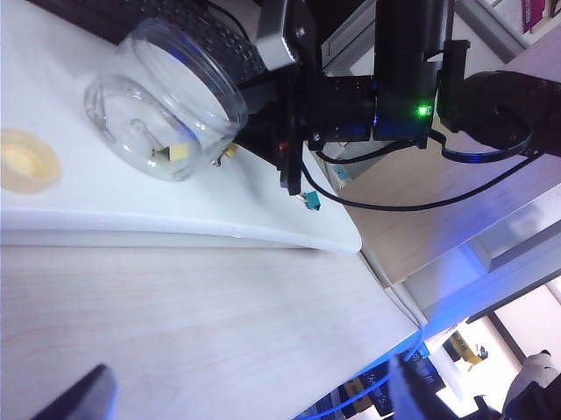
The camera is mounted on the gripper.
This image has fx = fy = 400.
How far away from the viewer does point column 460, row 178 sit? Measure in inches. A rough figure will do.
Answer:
28 in.
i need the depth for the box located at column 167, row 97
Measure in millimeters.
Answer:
251 mm.
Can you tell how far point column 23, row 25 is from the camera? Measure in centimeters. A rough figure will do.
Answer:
27 cm.
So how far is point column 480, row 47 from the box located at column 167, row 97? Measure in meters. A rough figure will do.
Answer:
0.84 m.
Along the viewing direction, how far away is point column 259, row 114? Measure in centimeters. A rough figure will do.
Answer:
35 cm.
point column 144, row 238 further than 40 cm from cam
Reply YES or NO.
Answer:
NO.
